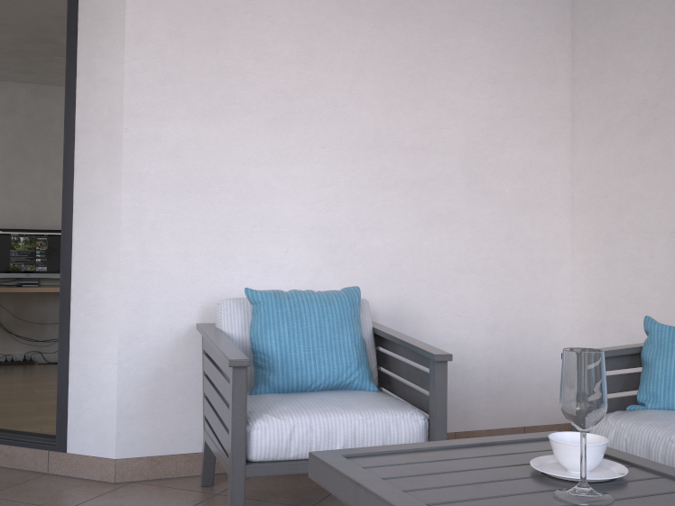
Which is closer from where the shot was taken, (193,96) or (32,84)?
(193,96)

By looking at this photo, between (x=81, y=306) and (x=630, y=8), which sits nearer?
(x=81, y=306)

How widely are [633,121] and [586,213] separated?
54 centimetres

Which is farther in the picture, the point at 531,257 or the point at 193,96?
the point at 531,257

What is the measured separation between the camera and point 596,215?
4.01 metres

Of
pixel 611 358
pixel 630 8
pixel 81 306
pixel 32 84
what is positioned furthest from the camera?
pixel 32 84

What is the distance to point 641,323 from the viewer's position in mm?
3721

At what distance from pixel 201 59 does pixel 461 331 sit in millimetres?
1774

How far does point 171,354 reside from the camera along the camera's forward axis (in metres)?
3.38

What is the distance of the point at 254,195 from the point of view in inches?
139

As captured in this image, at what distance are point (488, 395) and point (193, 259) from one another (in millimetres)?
1619

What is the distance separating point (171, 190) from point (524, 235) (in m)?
1.80

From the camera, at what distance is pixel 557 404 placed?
4.13m

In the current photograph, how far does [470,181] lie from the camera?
3.95 meters

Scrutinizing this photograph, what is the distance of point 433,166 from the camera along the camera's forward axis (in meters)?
3.87

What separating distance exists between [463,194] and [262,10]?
1302 millimetres

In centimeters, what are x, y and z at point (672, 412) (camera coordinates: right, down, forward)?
(115, 55, 276)

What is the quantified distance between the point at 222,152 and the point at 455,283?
130cm

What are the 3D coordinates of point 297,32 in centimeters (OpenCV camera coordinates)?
(-18, -100, 360)

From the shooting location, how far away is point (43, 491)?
3172 millimetres

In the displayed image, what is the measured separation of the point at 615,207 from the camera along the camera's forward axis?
12.7 ft

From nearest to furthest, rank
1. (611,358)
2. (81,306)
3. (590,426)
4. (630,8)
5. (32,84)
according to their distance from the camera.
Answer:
1. (590,426)
2. (611,358)
3. (81,306)
4. (630,8)
5. (32,84)

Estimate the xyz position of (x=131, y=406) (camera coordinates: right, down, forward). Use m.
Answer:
(-0.85, 0.63, 3.31)
